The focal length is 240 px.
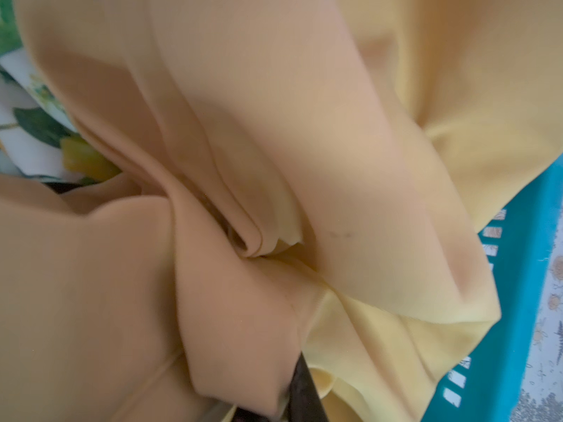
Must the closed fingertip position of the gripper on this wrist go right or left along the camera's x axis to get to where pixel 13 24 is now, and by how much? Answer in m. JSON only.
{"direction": "left", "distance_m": 0.086}

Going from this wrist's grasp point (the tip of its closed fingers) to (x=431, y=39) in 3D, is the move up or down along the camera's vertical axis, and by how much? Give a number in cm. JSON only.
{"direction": "up", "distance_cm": 11.3}

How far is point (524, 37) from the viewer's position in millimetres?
79

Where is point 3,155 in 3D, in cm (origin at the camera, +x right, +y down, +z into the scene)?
(-9.5, -1.8, 8.1)

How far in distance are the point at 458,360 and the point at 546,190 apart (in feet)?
0.315

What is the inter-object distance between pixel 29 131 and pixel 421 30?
0.471 ft

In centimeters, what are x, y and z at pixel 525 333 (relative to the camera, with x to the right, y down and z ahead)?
(12.8, 6.0, 12.1)

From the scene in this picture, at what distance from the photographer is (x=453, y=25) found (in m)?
0.084

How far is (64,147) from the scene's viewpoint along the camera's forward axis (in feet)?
0.290

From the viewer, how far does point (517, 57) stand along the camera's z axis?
0.268 ft

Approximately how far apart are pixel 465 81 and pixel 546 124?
0.131 ft

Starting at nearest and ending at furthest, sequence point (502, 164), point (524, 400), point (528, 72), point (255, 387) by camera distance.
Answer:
point (255, 387) → point (528, 72) → point (502, 164) → point (524, 400)

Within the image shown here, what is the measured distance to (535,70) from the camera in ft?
0.271

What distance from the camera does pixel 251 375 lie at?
63mm

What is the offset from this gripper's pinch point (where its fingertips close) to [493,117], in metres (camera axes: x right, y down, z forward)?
(0.085, -0.089, 0.003)

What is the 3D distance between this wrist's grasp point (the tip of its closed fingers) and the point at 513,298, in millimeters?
127

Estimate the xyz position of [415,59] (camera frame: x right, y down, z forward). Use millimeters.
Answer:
(51, -54, 92)

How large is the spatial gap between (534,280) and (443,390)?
0.076 metres

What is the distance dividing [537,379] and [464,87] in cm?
37.3

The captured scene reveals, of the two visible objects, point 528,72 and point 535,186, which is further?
point 535,186

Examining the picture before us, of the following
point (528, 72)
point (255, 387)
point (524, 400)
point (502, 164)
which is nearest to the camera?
point (255, 387)

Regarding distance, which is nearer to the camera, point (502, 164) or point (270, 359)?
point (270, 359)

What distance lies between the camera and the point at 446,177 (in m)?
0.089

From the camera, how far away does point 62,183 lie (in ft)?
0.288

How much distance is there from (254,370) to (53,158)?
0.099 meters

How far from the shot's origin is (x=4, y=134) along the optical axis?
8.1cm
